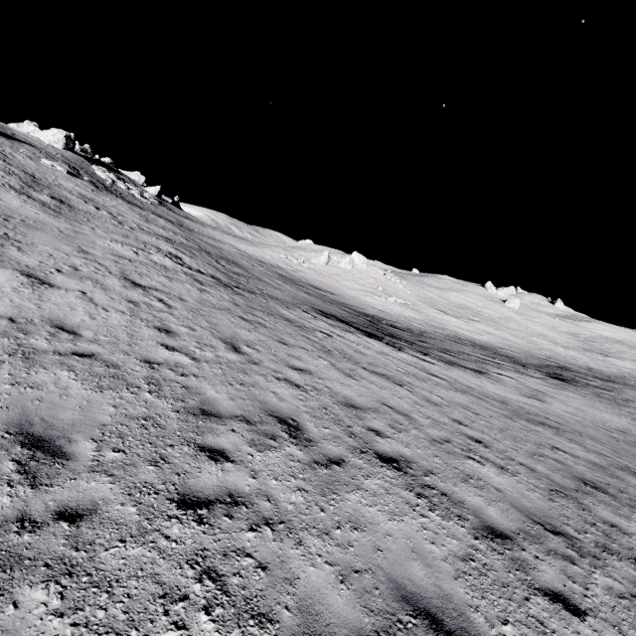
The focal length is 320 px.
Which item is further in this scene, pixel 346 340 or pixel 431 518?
pixel 346 340

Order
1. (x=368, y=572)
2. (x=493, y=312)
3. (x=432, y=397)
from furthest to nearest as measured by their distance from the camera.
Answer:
(x=493, y=312)
(x=432, y=397)
(x=368, y=572)

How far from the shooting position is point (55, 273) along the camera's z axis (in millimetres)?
10531

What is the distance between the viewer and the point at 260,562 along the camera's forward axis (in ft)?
12.7

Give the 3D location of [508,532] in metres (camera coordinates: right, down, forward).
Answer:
(3.54, 3.99, 5.92)

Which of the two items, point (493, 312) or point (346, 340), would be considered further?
point (493, 312)

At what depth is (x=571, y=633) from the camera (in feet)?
14.2

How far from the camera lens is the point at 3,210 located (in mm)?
14977

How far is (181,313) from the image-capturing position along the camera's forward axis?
1112 centimetres

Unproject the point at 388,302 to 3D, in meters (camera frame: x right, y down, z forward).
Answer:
(9.65, -2.12, 43.81)

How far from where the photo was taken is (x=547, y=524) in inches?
258

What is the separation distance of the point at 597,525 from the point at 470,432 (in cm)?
335

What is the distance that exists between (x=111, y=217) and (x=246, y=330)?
18734 millimetres

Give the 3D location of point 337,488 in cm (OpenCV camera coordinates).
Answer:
(34, 297, 555)

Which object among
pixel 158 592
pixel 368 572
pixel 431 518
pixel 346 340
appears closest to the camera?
pixel 158 592

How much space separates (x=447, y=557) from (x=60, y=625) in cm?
484

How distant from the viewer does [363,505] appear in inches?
211

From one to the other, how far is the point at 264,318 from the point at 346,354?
13.1 feet

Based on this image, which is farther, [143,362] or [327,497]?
[143,362]

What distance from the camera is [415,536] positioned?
16.7 ft

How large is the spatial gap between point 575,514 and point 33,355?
1219 centimetres

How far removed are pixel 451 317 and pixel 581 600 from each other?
155ft

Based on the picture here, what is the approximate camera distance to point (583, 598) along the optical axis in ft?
16.4
